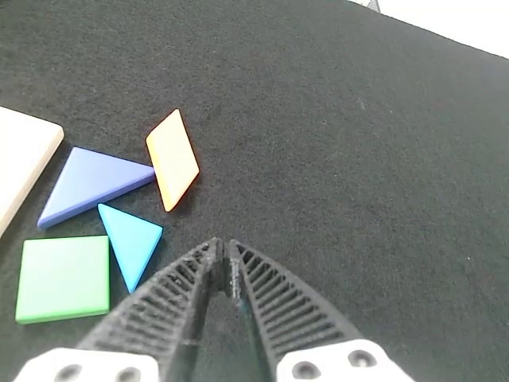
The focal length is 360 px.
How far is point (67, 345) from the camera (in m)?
0.158
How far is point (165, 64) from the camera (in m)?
0.248
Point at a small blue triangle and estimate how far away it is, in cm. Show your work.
Location: (130, 242)
Edge pixels: (113, 249), (162, 231)
Size in the image = √((162 - 113)² + (249 - 231)²) = 52 px
True size ≈ 2.4 cm
Depth = focal length × true size / size in the image = 360 × 2.4 / 52 = 16.6 cm
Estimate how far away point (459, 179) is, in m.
0.279
